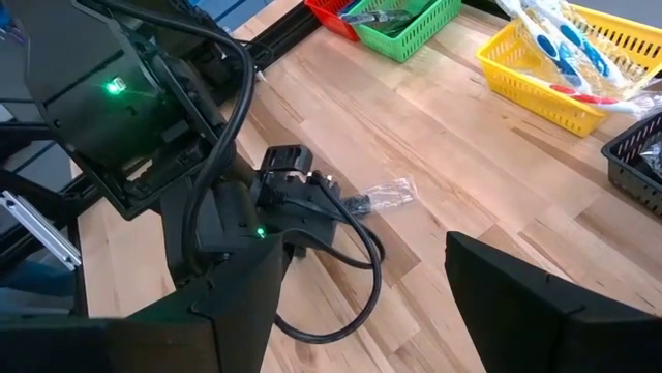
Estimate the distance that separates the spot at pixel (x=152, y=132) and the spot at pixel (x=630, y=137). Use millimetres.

383

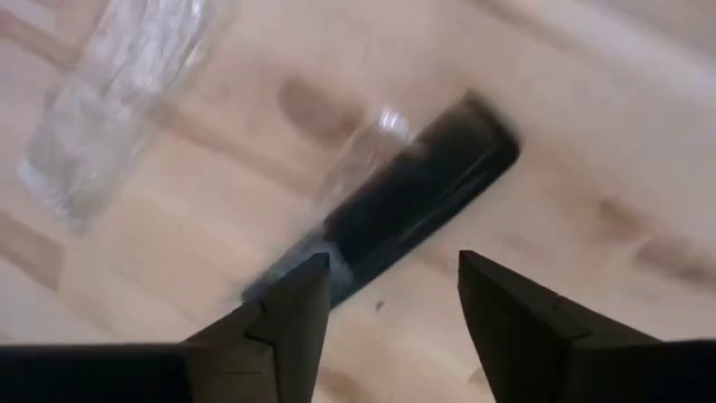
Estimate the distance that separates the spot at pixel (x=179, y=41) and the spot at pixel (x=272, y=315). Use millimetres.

116

